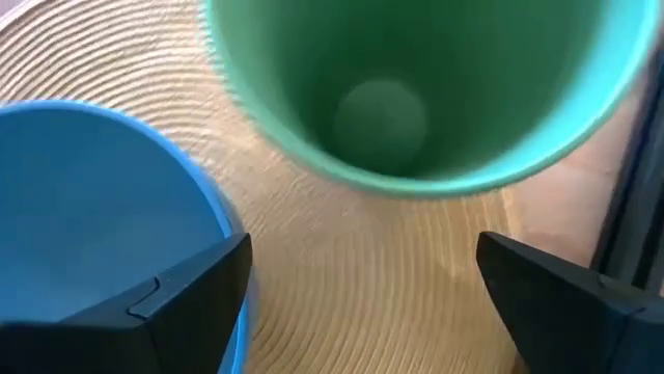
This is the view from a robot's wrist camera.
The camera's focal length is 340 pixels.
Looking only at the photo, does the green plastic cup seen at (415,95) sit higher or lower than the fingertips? Higher
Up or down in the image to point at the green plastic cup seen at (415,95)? Up
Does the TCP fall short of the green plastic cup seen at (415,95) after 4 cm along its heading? Yes
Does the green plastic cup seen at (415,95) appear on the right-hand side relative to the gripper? Yes
